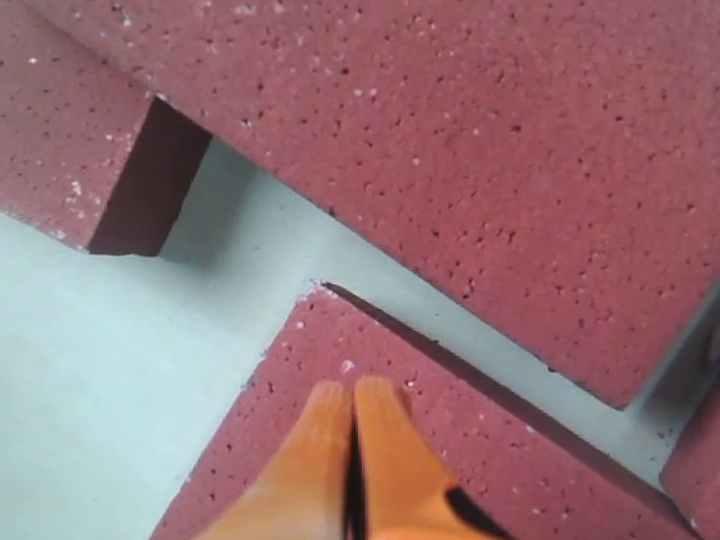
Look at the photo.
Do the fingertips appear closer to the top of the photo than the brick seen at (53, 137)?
no

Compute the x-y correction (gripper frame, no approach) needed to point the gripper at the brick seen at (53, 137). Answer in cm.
10.0 cm left and 3.3 cm up

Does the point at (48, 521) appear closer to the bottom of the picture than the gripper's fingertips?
yes

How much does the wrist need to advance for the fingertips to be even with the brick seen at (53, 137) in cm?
11.6 cm

